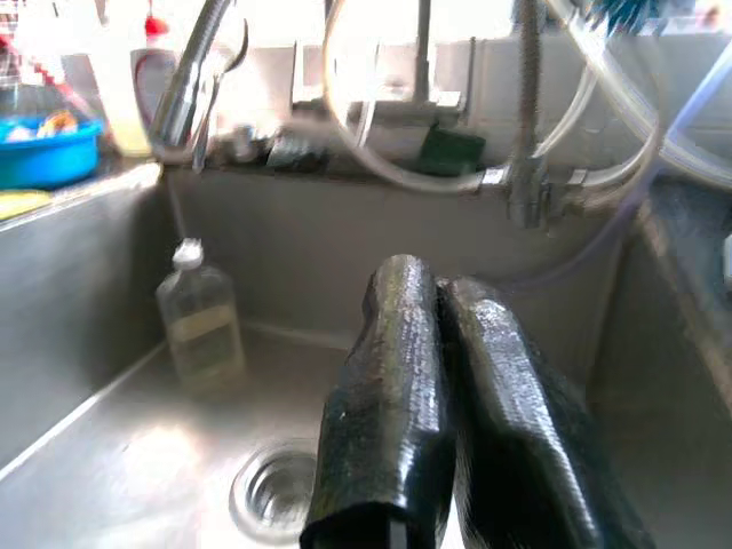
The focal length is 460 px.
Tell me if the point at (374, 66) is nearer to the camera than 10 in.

no

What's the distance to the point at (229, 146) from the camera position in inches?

around 21.5 in

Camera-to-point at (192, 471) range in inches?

around 17.8 in

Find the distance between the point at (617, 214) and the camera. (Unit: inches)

around 16.2 in

